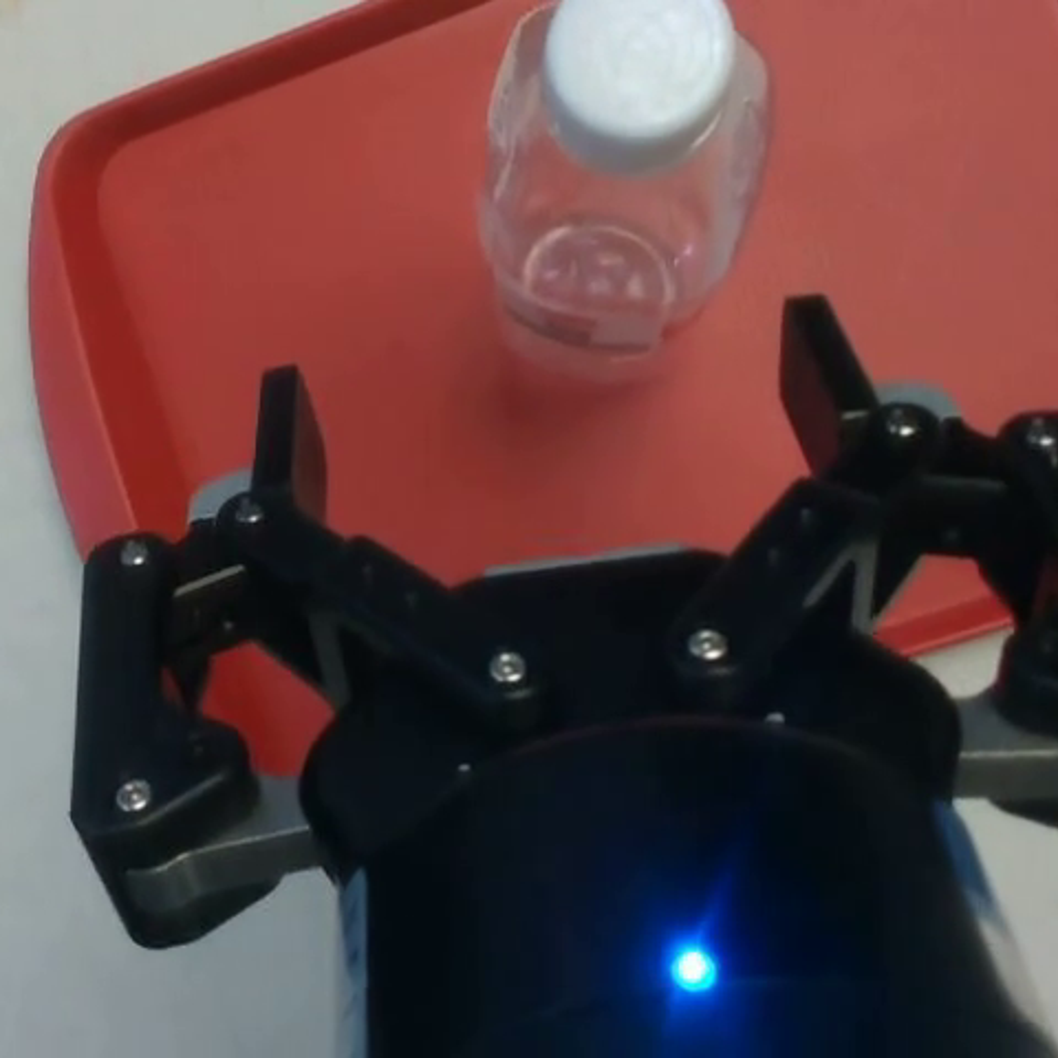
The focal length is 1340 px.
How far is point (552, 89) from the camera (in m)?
0.232
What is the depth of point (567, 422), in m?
0.454
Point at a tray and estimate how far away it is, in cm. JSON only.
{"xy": [181, 243], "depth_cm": 47.0}
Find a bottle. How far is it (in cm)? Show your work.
Pixel: (622, 197)
Opposite edges: (485, 174), (755, 198)
Size in pixels = √((755 - 485)² + (198 - 174)²) = 271 px
Physical size ≈ 5.6 cm
Depth = focal length × physical size / size in pixels = 1340 × 5.6 / 271 = 27.7 cm
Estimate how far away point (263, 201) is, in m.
0.466
